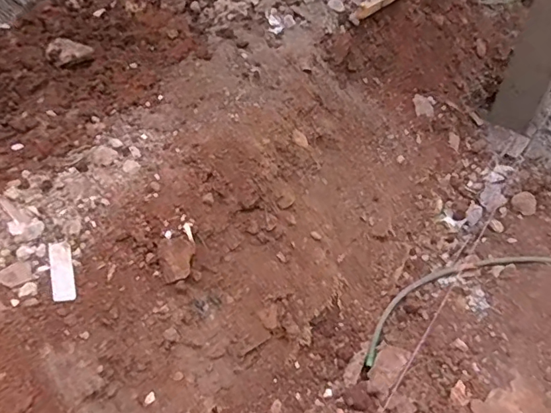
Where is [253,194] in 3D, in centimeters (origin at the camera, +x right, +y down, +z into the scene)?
(-6.2, -3.3, 134.6)

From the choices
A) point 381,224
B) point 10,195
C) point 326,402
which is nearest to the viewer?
point 10,195

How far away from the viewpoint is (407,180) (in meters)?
1.762

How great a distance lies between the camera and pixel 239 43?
1.622 m

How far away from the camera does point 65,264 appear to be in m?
1.096

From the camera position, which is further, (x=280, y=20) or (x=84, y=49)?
(x=280, y=20)

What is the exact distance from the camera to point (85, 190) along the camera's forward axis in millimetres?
1196

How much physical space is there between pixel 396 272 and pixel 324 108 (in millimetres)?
629

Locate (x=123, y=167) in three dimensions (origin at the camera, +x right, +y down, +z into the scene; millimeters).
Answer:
(-393, -102, 1241)

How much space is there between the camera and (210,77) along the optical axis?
1.497 m

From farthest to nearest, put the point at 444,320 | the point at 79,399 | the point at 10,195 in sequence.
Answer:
the point at 444,320 → the point at 10,195 → the point at 79,399

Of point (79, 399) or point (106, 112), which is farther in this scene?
point (106, 112)

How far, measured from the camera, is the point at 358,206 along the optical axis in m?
1.642

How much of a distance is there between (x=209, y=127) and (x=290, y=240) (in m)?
0.412

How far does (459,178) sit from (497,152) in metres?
0.269

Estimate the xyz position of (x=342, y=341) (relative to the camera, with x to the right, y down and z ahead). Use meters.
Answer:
(0.202, 0.409, 1.442)

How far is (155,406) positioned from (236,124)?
2.546 ft

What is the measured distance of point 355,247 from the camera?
5.240 ft

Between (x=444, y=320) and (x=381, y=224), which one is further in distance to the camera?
(x=381, y=224)

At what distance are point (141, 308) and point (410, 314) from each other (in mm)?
853

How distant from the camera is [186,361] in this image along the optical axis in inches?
47.40

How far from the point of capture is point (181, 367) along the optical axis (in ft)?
3.916

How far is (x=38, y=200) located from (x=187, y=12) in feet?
2.973
